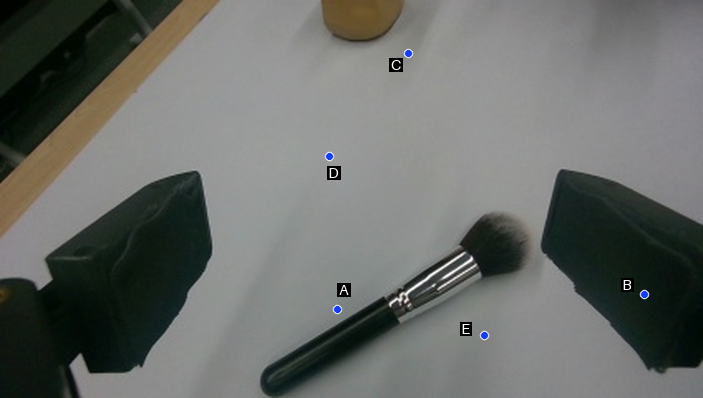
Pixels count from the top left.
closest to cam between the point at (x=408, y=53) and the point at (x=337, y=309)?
the point at (x=337, y=309)
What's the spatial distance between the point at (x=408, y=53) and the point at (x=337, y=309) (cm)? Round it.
22 centimetres
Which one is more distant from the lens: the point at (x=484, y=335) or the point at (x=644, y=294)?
the point at (x=484, y=335)
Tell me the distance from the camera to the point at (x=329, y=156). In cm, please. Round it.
27 centimetres
